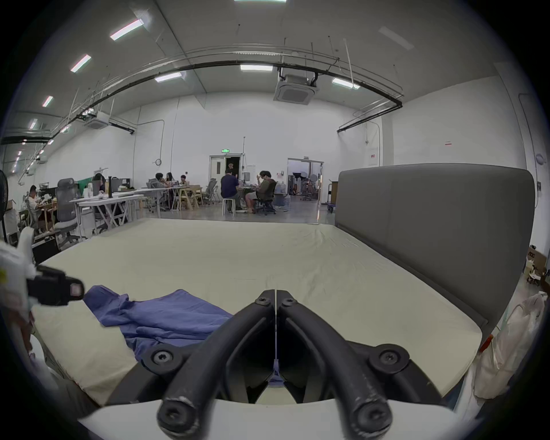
[request] The shirt at 166,318 nearer to the lens than the spot at pixel 150,110?
[reply] yes
[request] From the camera's point of view, which is nearer: the spot at pixel 305,132 or the spot at pixel 347,329?
[reply] That would be the spot at pixel 347,329.
[request] Distance between the shirt at 166,318 and the spot at pixel 305,132 please
[reply] Around 7.80 meters.
[request] 2.3 meters — is the spot at pixel 241,215 closer than that to the camera?
[reply] no
